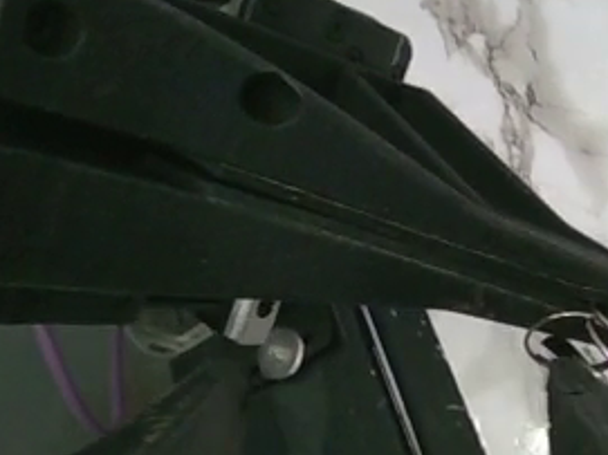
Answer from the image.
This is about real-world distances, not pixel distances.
Question: How much is the distance from the point at (256, 240) to the point at (384, 272)? Tell me briefly.
Answer: About 21mm apart.

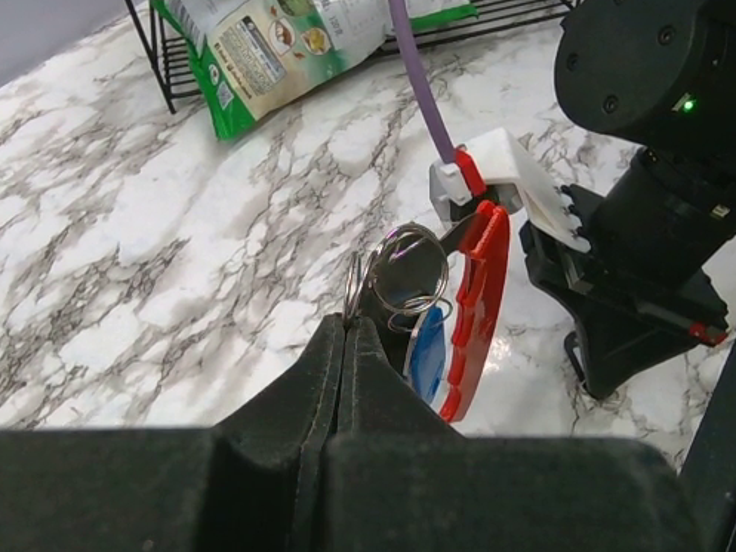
Question: How much is the distance from the point at (33, 144) to the point at (8, 318)? Tell me briefly.
Answer: About 202mm apart.

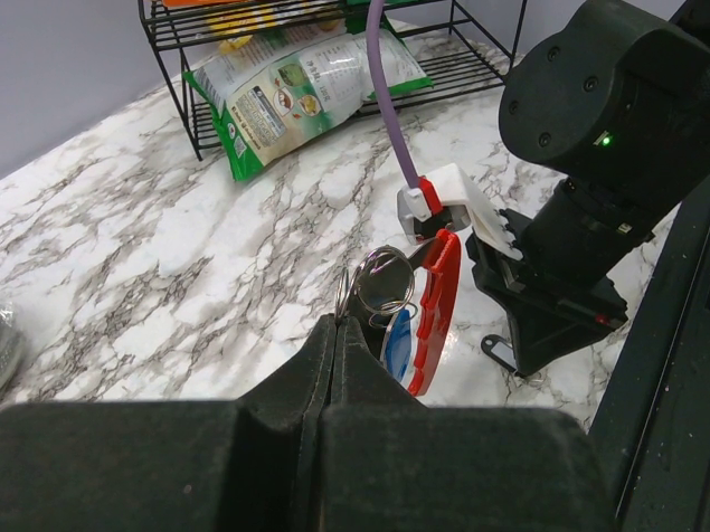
Question: How much is the distance from the point at (230, 286) to the point at (514, 110)? Tell me briefly.
Answer: About 315mm apart.

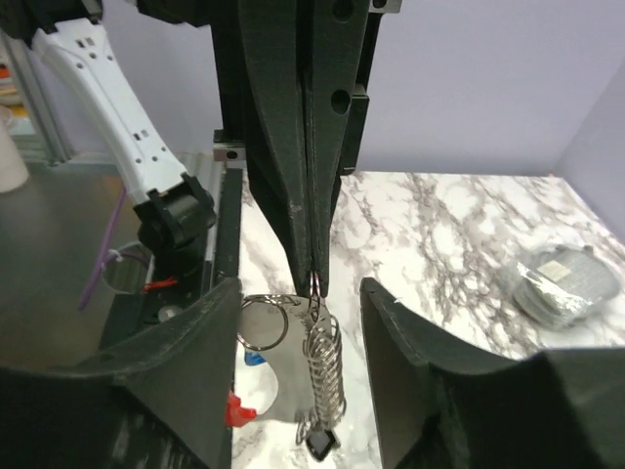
Question: How much is the distance from the point at (8, 343) to the point at (249, 44)? Tell me briefly.
Answer: About 503mm apart.

